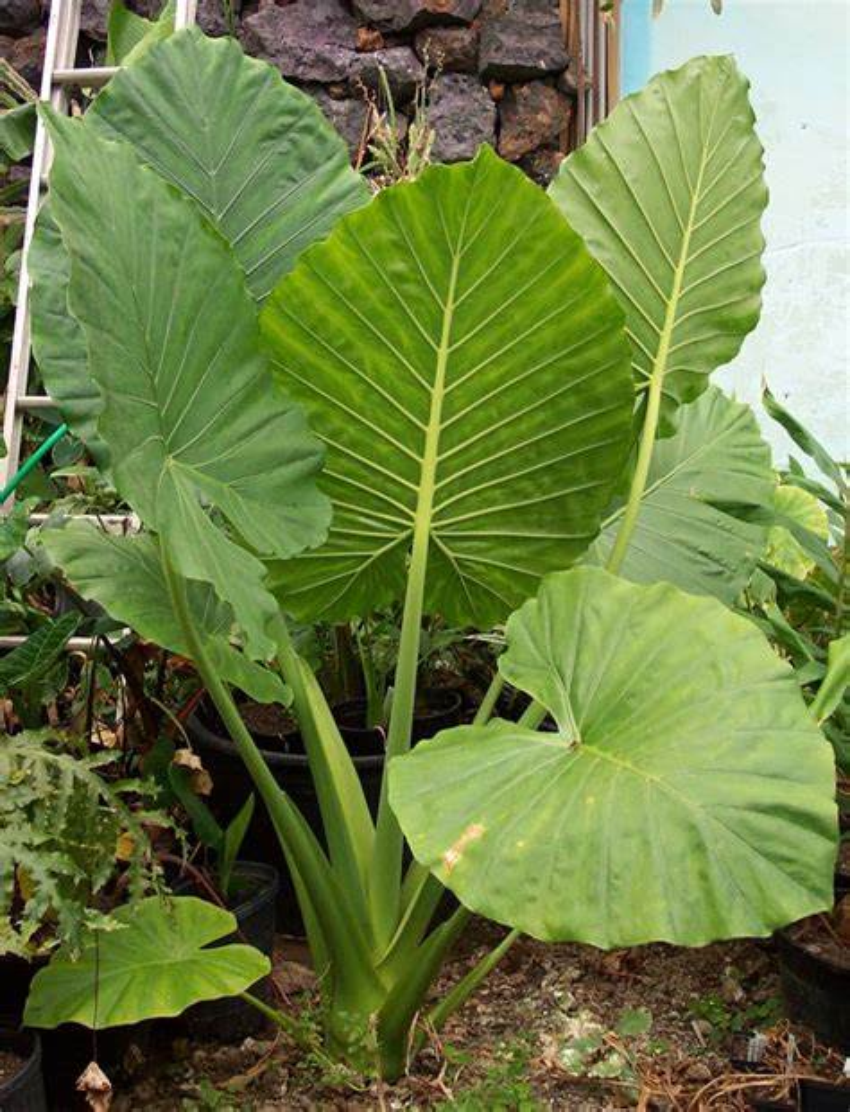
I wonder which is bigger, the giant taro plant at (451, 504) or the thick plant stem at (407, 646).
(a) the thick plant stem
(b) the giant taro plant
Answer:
b
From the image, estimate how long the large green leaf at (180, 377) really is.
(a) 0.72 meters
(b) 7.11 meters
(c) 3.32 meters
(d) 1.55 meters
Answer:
a
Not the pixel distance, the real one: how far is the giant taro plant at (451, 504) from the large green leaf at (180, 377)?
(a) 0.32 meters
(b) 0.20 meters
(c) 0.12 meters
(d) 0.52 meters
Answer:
d
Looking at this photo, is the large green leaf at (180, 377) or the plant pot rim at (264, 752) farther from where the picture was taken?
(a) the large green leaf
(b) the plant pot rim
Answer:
b
